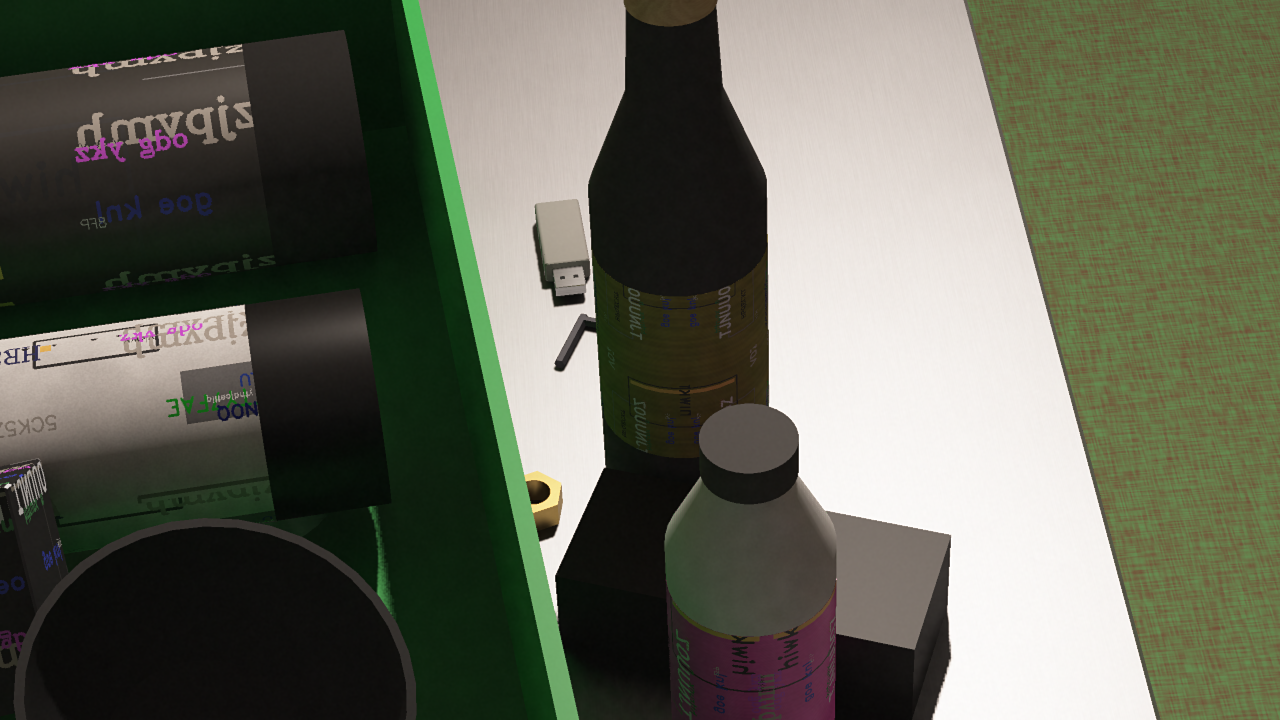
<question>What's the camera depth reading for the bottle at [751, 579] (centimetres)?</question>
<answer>86.4 centimeters</answer>
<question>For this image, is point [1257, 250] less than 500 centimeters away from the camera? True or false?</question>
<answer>true</answer>
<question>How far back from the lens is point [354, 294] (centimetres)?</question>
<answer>98.8 centimeters</answer>
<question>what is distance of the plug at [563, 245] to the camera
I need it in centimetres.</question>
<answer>113.6 centimeters</answer>
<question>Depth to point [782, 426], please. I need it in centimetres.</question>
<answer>86.0 centimeters</answer>
